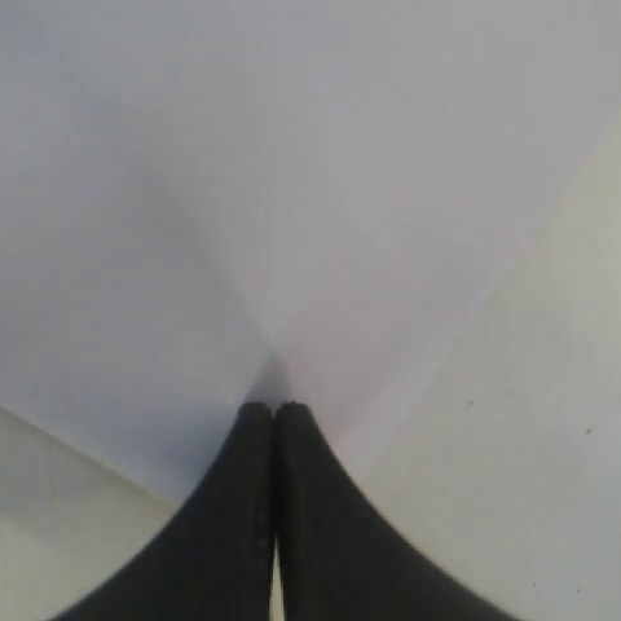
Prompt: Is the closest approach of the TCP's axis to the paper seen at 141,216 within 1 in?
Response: No.

